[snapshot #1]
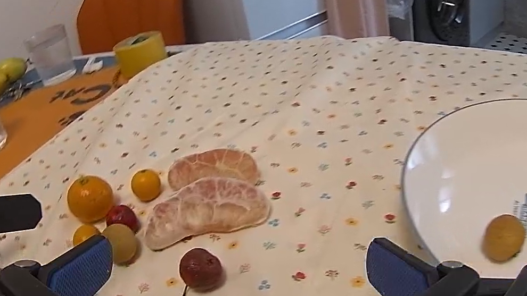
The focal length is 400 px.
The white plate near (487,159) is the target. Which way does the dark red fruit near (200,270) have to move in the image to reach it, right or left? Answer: right
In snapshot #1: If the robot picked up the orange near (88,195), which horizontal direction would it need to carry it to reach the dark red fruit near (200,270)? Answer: right
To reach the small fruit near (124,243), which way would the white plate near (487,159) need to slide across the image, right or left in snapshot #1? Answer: left
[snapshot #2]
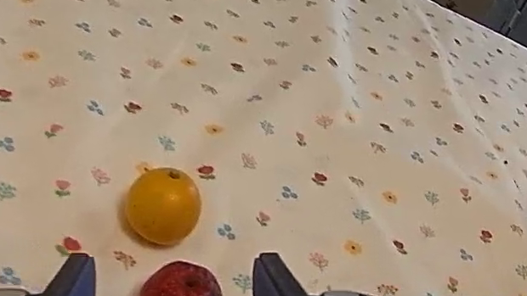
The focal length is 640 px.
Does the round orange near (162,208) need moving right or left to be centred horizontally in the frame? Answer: right
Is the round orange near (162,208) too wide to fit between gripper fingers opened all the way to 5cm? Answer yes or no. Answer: no
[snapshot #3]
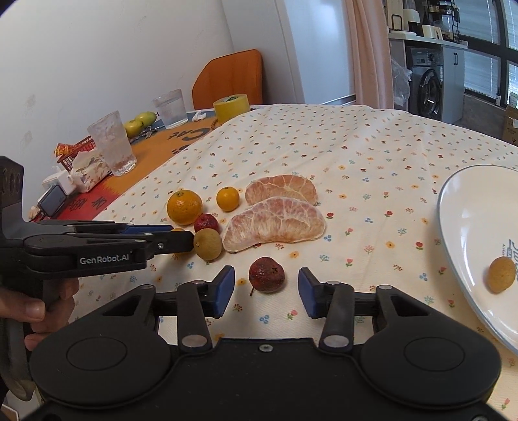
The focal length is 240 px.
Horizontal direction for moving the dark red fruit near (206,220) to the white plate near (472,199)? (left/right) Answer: right
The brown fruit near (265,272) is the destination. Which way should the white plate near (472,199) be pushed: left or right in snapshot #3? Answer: left
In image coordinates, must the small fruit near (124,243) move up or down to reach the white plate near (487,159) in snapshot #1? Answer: up
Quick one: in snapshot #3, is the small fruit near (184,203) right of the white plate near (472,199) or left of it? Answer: left
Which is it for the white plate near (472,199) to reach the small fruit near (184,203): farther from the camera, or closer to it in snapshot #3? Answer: farther
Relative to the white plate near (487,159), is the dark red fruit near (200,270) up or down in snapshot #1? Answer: down
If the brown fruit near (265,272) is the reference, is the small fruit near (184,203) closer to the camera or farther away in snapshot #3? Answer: farther
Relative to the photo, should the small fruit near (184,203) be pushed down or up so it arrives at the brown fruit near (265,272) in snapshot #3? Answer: down
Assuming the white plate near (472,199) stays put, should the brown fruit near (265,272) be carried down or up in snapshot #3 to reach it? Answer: up
